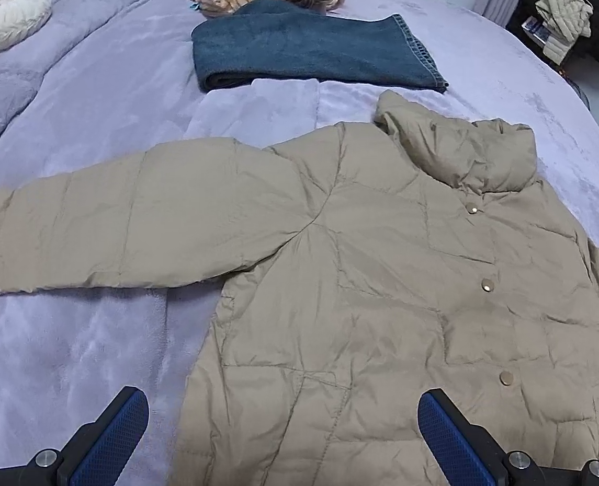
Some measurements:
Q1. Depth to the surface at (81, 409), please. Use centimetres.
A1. 20.2 centimetres

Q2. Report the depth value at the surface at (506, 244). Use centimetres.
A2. 33.7 centimetres

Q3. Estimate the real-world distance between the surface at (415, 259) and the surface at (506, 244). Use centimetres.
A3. 14.3 centimetres

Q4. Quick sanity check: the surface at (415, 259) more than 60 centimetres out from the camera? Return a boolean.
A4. false

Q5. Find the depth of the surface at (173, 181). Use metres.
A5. 0.290 metres

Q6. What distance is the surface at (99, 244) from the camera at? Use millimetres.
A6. 246 millimetres

